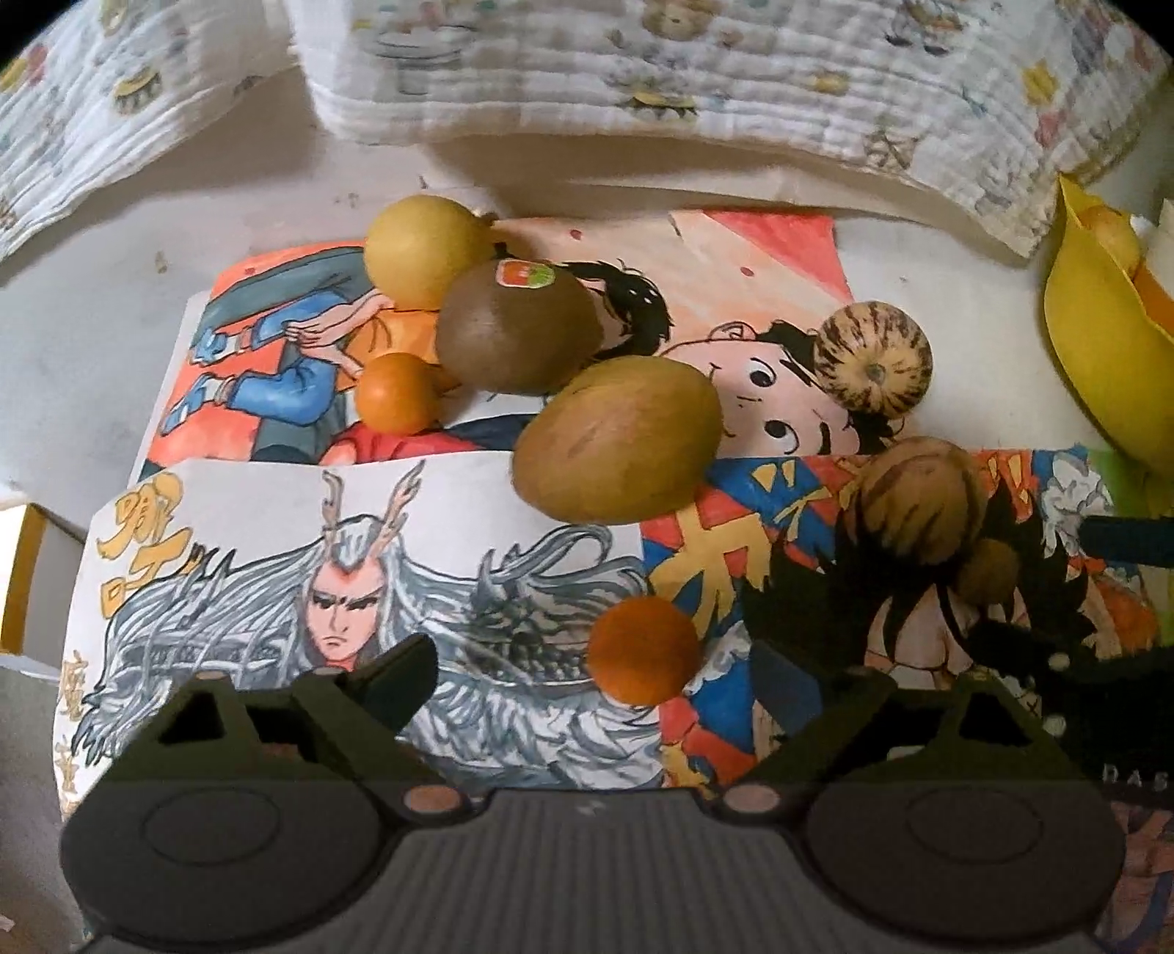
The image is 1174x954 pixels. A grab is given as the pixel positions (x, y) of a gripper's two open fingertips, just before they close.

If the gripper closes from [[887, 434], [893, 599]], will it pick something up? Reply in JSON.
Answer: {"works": true}

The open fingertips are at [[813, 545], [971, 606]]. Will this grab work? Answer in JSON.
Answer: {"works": false, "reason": "slips"}

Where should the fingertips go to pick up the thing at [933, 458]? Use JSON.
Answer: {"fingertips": [[853, 443], [959, 586]]}

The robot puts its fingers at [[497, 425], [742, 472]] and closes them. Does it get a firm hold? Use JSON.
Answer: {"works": true}

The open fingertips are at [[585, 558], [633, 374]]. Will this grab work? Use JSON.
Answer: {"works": true}

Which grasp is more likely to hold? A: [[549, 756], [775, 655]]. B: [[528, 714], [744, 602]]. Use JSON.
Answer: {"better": "B", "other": "slips"}

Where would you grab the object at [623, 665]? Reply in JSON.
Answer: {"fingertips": [[568, 608], [713, 704]]}

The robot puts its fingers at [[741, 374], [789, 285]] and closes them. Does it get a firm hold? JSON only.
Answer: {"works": false, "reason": "misses"}

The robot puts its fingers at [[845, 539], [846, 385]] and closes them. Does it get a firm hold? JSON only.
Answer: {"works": false, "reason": "finger_hits_object"}

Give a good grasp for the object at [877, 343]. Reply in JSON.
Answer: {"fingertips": [[831, 429], [833, 305]]}

